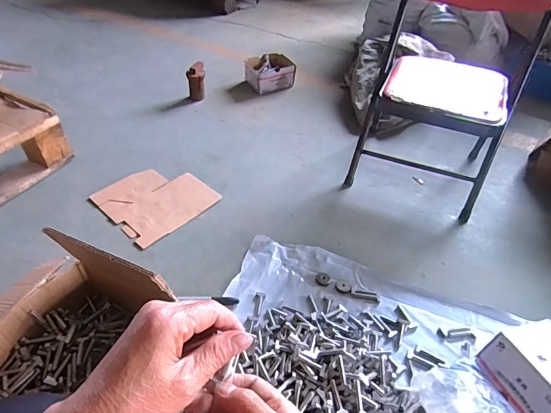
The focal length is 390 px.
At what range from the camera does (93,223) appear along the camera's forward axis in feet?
3.239

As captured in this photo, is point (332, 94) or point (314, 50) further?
point (314, 50)

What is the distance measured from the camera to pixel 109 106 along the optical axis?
1.408m

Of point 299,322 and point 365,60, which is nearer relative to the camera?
point 299,322

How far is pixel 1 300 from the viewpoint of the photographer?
2.216 ft

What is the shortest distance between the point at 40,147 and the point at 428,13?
1.450m

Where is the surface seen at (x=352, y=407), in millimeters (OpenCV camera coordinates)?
(122, 322, 643)

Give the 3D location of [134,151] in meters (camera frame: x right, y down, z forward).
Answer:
(-0.447, -0.176, 1.222)

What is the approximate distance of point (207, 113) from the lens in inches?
55.73

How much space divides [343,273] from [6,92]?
1093 millimetres

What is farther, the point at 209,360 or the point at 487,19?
the point at 487,19

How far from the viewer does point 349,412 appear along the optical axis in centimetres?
64.0

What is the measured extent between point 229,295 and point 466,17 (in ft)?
4.426

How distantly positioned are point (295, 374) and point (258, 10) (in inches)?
87.46

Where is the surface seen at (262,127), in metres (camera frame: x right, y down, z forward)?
(-0.048, -0.271, 1.352)

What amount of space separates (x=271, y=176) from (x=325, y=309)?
0.466 m

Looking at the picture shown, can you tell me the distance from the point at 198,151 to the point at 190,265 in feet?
1.526

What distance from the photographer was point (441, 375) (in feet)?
2.077

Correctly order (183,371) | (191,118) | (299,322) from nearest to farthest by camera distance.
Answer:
(183,371) < (299,322) < (191,118)

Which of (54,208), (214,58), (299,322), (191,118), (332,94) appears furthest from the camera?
(214,58)

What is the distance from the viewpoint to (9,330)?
61.0cm

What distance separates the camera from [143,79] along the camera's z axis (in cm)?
154.5

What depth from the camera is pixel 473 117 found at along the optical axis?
2.991 feet
